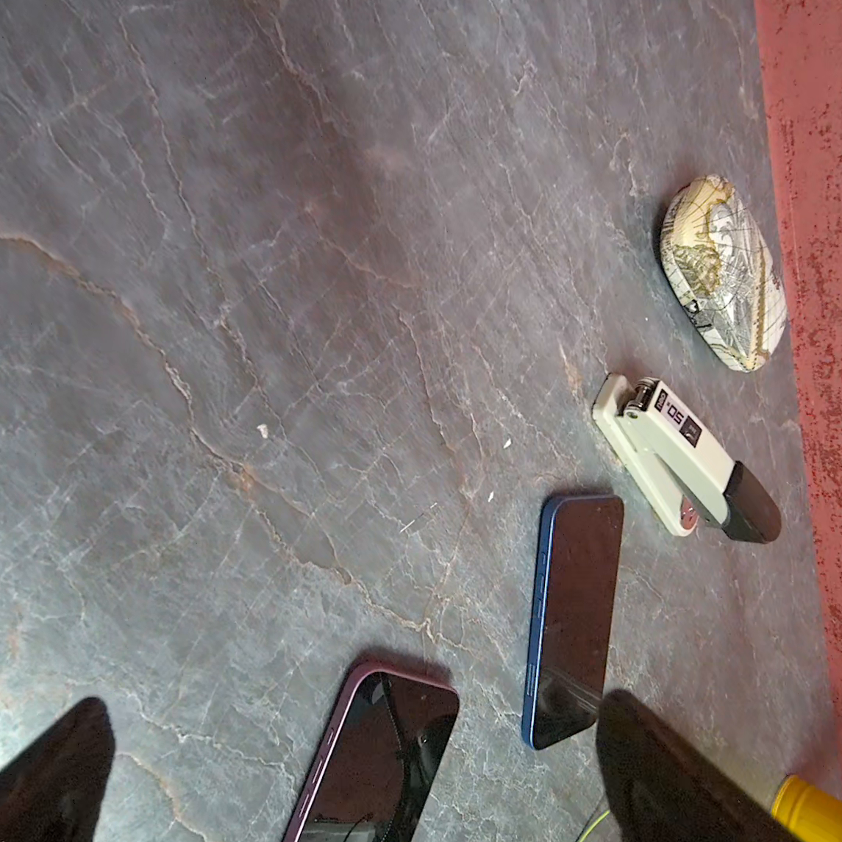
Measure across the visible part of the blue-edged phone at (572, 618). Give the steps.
True size: about 14.8 cm
Opposite edges: (561, 739), (584, 495)
Apparent size = sqrt((584 - 561)^2 + (739 - 495)^2) = 245 px
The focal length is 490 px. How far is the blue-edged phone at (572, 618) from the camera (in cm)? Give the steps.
Depth = focal length * true size / apparent size = 490 * 14.8 / 245 = 29.6 cm
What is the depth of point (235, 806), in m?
0.207
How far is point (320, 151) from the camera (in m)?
0.203
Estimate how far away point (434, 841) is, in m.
0.272
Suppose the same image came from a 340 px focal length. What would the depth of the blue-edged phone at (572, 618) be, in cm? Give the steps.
Depth = focal length * true size / apparent size = 340 * 14.8 / 245 = 20.5 cm
